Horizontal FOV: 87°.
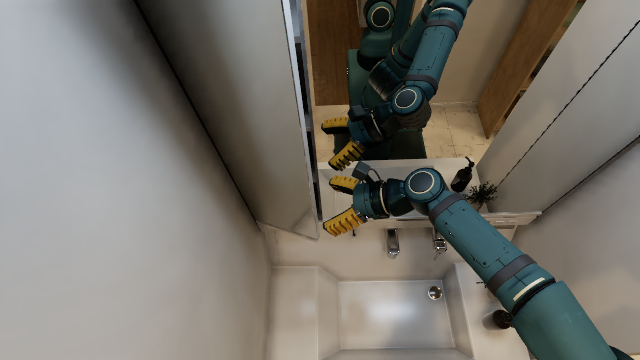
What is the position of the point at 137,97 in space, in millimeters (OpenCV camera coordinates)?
(-213, -97, 394)

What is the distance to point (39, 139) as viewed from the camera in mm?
259

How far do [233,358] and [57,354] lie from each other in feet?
1.698

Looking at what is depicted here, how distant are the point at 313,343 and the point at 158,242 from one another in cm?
78.7

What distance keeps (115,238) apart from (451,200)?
1.524 feet

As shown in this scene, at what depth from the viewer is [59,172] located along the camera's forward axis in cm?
27.7

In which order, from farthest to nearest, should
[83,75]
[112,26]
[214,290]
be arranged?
[214,290] > [112,26] > [83,75]

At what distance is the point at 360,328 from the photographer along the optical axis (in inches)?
45.71

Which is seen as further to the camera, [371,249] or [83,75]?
[371,249]

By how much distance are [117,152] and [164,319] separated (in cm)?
22.8

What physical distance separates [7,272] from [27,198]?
0.053 meters

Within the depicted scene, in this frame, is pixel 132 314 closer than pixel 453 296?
Yes

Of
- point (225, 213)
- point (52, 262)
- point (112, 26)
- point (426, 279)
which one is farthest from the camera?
point (426, 279)

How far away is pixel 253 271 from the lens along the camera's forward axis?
0.928 meters

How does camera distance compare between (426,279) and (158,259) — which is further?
(426,279)

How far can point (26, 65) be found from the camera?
0.820 ft

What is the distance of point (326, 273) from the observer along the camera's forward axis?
47.44 inches

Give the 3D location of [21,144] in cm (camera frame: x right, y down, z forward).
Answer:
(-21.6, -2.6, 24.4)

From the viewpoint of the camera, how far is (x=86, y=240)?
0.305m

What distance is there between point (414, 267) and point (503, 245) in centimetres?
74.9

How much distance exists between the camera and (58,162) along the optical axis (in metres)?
0.277

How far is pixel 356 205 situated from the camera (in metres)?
0.635

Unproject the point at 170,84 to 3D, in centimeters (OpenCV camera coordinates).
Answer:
(-21.2, -13.5, 47.7)
